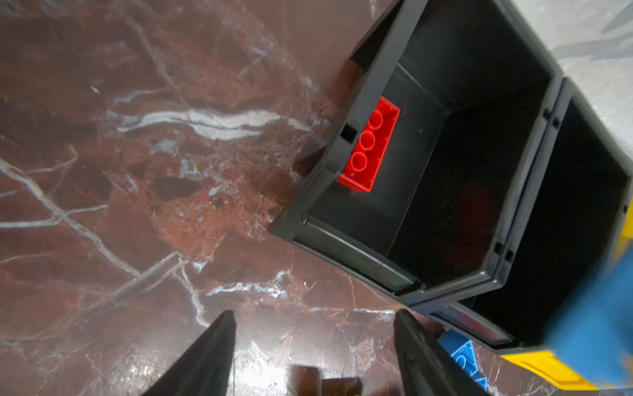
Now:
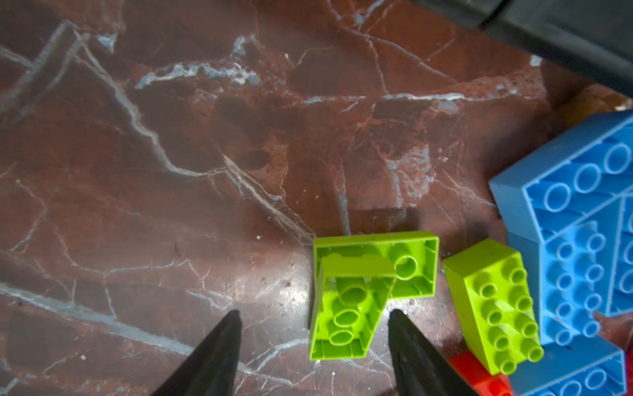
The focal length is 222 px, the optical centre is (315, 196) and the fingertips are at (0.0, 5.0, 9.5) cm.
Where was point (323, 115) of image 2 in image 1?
[318, 318]
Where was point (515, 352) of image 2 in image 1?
out of view
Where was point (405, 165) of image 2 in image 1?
[359, 349]
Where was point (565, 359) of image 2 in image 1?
out of view
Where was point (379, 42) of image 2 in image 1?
[355, 281]
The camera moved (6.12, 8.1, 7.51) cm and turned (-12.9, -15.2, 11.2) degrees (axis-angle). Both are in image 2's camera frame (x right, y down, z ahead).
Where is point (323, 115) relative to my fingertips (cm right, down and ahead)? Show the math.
In image 1: (318, 318)
Lens distortion: small, but non-square pixels can throw off triangulation
Depth ≈ 11.0 cm
Right of the camera ≈ 0.4 cm
Down from the camera ≈ -3.8 cm
From the fingertips = (right, down, depth) - fingertips = (0.4, -3.8, 11.0) - (0.0, 5.0, 9.5) = (0.4, -8.8, 1.5) cm
Between the fingers? no
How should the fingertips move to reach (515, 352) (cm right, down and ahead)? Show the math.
In image 1: out of view, so can't triangulate
Depth ≈ 12.5 cm
Right of the camera ≈ 11.3 cm
Down from the camera ≈ 8.2 cm
From the fingertips = (right, down, depth) - fingertips = (11.3, 8.2, 12.5) - (0.0, 5.0, 9.5) = (11.3, 3.2, 3.0) cm
Between the fingers? no
